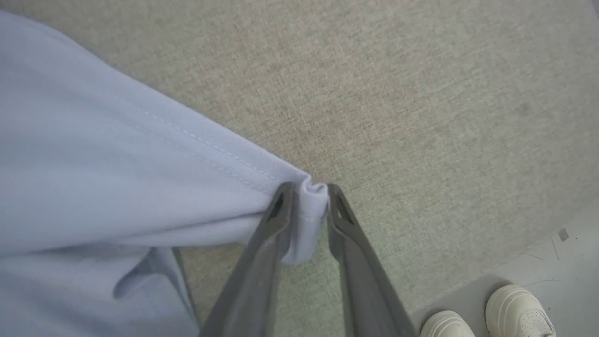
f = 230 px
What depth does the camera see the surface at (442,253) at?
about 11.2 centimetres
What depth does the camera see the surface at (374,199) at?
about 11.0 centimetres
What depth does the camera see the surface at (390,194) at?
about 11.1 centimetres
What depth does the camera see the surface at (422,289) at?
about 10.9 centimetres
